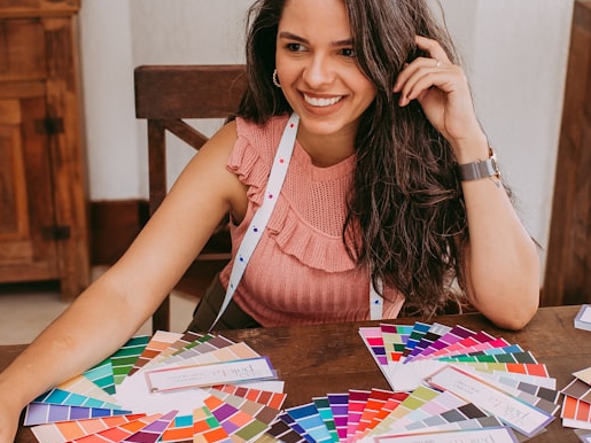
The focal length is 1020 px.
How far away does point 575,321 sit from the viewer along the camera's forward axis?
4.96ft

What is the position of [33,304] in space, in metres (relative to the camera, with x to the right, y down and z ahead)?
(-0.81, 0.26, 3.18)

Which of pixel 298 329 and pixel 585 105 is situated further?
pixel 585 105

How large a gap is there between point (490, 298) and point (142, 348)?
0.51 metres

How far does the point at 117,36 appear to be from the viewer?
3148 millimetres

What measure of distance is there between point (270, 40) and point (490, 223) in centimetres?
46

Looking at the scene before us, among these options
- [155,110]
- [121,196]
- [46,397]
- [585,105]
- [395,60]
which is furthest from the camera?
[121,196]

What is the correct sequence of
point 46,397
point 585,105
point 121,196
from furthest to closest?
1. point 121,196
2. point 585,105
3. point 46,397

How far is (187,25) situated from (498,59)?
942mm

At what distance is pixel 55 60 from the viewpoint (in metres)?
2.84

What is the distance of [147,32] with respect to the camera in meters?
3.11

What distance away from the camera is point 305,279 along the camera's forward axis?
167cm

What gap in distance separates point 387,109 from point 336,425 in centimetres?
57

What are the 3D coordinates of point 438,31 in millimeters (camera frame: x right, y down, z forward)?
(237, -313, 1664)

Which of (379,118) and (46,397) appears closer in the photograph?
(46,397)

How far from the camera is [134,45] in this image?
3138 mm

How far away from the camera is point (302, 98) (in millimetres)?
1562

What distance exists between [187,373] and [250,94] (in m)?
0.55

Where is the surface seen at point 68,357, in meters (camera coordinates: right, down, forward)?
(-0.30, 0.18, 1.34)

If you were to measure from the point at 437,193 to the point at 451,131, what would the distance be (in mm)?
106

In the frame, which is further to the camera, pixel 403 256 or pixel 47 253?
pixel 47 253

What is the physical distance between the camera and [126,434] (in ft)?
4.05

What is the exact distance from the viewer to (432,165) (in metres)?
1.66
